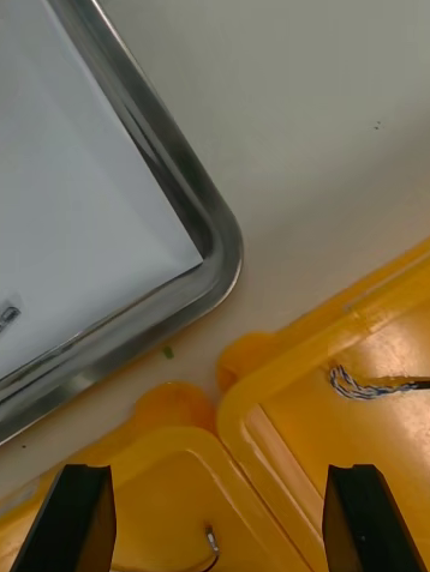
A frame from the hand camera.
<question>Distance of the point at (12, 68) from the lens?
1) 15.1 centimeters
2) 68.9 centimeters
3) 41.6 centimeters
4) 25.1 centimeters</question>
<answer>4</answer>
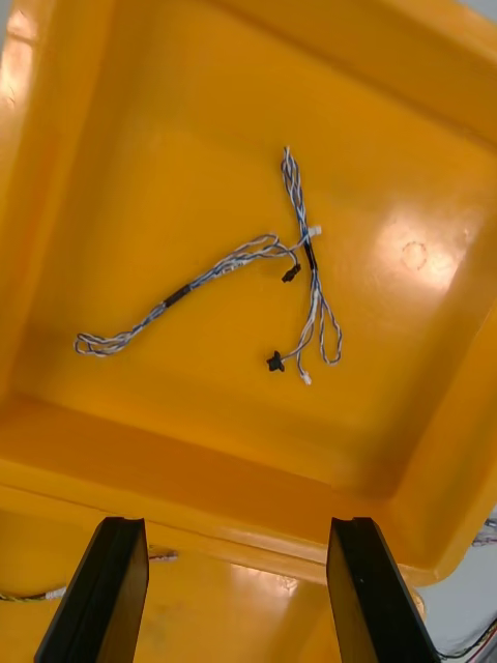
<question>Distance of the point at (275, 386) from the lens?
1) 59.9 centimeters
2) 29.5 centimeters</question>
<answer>2</answer>
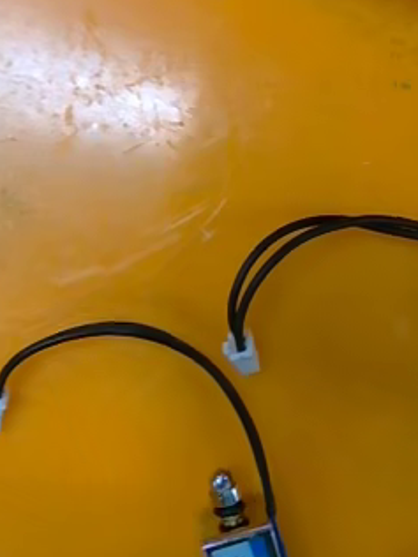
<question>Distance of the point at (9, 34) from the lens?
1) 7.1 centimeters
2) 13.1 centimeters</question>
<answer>2</answer>
